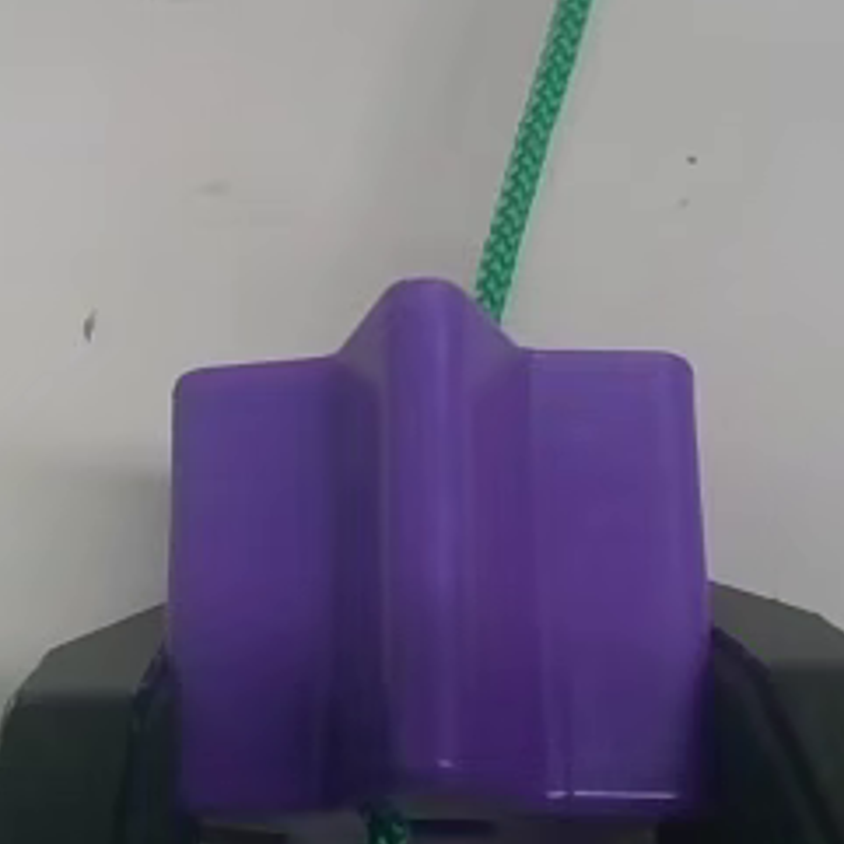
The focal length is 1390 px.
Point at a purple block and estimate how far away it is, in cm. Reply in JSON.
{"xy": [436, 593], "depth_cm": 7.5}
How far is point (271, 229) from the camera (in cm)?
11.8
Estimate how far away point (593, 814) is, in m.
0.078
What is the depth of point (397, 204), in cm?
11.7
